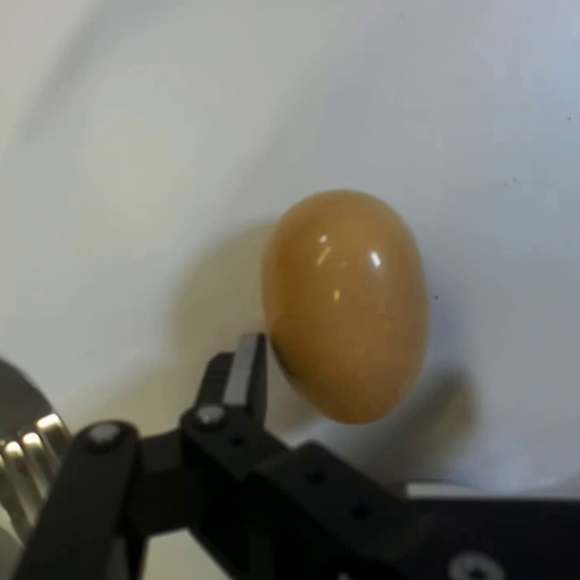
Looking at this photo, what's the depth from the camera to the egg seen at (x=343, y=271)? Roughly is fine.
That's 14 centimetres.
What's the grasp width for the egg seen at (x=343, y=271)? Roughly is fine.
Around 4 centimetres, I'd say.
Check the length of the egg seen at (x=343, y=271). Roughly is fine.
I'd guess 6 centimetres.
